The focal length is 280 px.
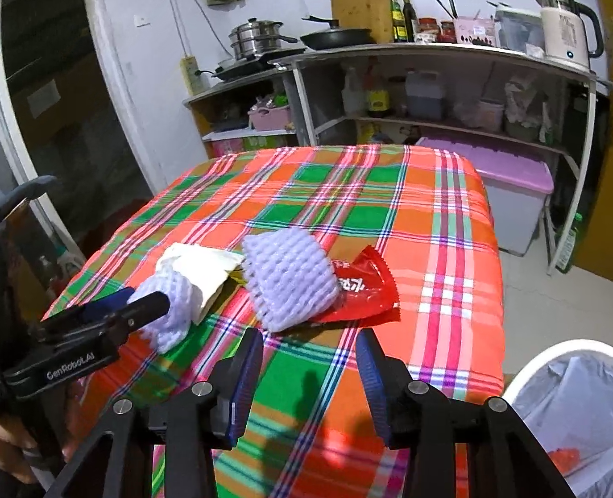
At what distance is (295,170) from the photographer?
0.43m

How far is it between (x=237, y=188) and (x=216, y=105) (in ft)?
3.88

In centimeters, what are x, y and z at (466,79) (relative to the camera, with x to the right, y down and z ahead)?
(66.9, -72.9, 84.8)

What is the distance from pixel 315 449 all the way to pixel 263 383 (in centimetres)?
6.1

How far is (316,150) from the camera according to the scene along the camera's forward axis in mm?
467

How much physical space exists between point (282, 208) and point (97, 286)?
300mm

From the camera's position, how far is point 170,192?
0.52 m

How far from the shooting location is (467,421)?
0.06 m

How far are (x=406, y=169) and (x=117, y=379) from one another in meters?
0.43

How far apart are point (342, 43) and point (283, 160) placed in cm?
74.5

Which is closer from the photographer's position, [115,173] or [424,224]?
[424,224]

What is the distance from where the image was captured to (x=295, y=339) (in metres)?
0.20

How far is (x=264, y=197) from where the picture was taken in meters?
0.38

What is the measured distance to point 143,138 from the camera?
115.9 centimetres

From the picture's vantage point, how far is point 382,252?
246 mm

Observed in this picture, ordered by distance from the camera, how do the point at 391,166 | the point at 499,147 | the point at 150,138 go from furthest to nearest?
the point at 150,138
the point at 499,147
the point at 391,166

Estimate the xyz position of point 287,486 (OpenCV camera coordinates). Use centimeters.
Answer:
(-1.1, 13.3, 11.2)

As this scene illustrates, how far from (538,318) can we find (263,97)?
4.528 feet

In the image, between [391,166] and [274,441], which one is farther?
[391,166]

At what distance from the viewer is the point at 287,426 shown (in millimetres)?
143

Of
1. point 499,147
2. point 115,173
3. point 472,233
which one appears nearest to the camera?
point 472,233

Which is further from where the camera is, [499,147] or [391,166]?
[499,147]

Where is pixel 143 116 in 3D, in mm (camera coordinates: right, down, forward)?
(-828, -695, 1106)
